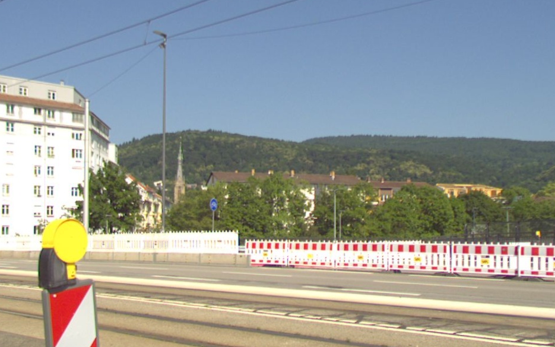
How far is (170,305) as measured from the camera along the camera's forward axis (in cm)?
940

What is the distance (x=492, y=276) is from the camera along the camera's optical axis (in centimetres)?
2036

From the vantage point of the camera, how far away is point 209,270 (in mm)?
23556

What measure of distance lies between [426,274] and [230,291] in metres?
10.8

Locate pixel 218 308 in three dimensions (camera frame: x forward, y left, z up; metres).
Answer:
(9.17, 0.94, -2.07)

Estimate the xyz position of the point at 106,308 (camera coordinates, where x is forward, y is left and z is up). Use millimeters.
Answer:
(9146, 2728, -2087)

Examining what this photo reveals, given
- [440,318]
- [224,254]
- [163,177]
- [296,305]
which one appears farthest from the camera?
[163,177]

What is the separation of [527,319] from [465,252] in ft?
38.0

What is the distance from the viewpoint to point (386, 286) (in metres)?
15.5

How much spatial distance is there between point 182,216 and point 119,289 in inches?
2580

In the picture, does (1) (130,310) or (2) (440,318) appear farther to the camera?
(1) (130,310)

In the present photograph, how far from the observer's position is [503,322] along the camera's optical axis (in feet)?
26.1

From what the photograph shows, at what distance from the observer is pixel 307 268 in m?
24.6

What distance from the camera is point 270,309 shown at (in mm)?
9047

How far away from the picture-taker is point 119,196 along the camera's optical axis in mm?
68158

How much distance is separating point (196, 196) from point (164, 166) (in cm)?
4374

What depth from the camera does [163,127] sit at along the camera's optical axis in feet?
108

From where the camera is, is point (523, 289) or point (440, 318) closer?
point (440, 318)

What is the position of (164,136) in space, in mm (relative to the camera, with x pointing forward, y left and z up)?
(32891, 6387, 1989)

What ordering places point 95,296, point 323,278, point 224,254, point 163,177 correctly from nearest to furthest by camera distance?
1. point 95,296
2. point 323,278
3. point 224,254
4. point 163,177

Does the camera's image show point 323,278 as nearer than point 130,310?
No

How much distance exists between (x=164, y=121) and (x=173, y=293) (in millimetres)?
22301

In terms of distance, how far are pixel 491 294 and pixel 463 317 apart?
18.0ft
